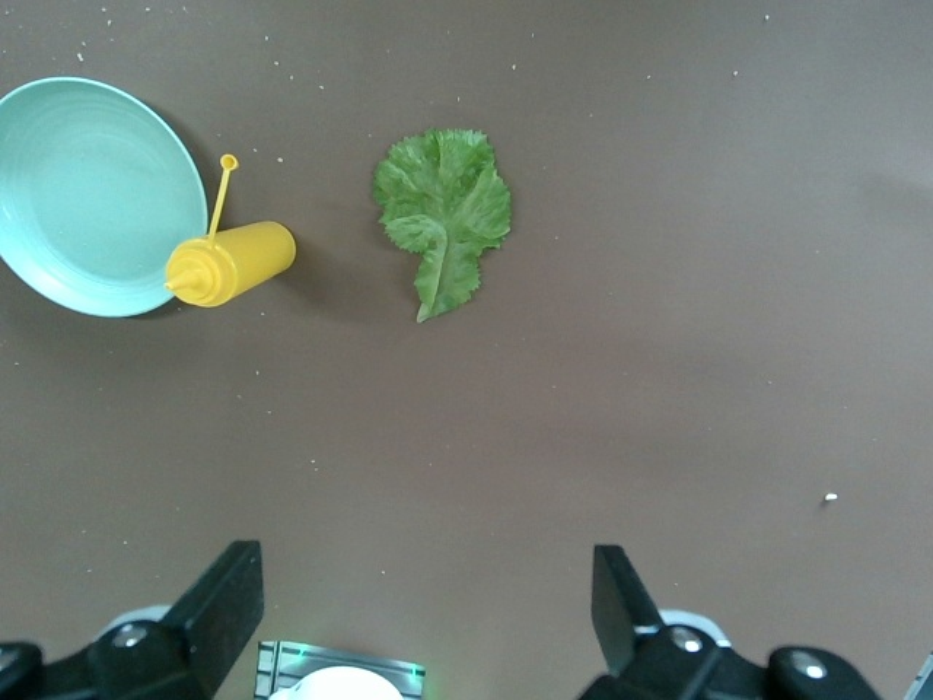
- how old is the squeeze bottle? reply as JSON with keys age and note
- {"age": null, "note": "can't tell the bottle's age from a photo"}
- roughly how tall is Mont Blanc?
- Mont Blanc is about 4,800 metres tall.
- What's the forward offset of the green lettuce leaf at (442, 216) from the fingertips along the tool axis in cm? Answer in JSON.
- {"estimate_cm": 35.2}
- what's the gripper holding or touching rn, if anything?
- Nothing, the jaws are apart with no object between them.
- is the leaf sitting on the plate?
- No, it's off the plate.
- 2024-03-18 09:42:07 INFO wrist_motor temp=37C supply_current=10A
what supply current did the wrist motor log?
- The logged supply current was 10 A.
